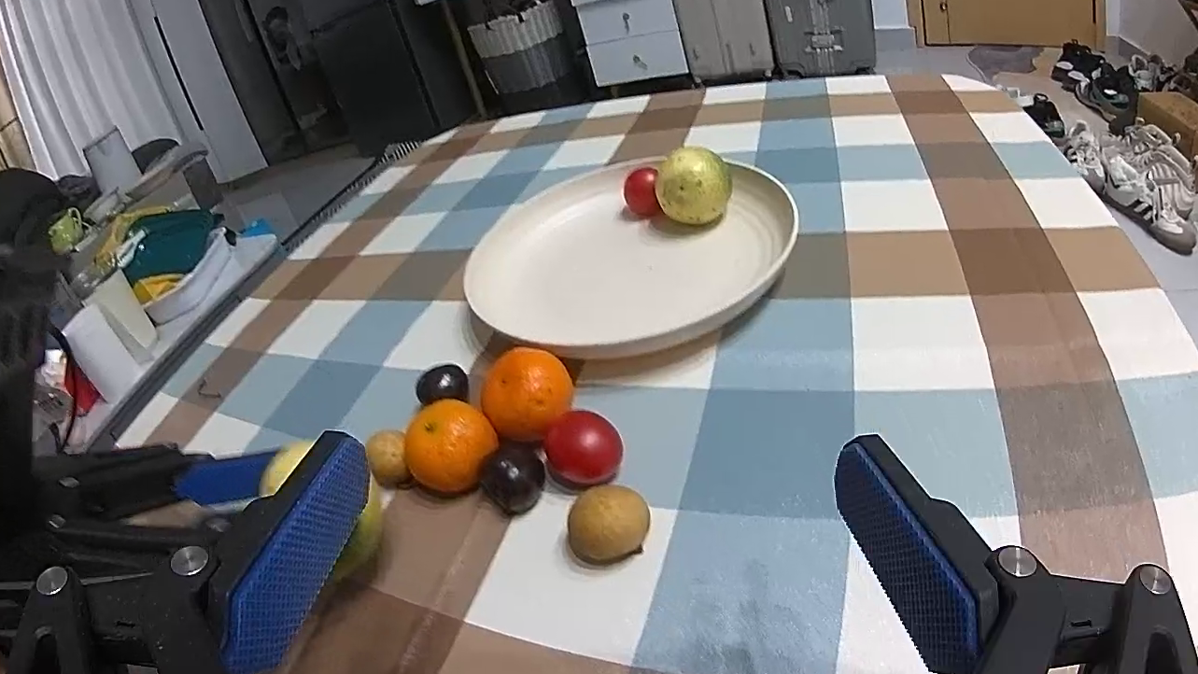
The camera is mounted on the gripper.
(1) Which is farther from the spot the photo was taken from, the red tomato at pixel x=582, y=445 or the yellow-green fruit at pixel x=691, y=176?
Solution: The yellow-green fruit
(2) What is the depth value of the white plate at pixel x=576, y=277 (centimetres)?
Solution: 34.7 cm
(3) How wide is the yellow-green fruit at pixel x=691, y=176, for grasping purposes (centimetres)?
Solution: 4.6 cm
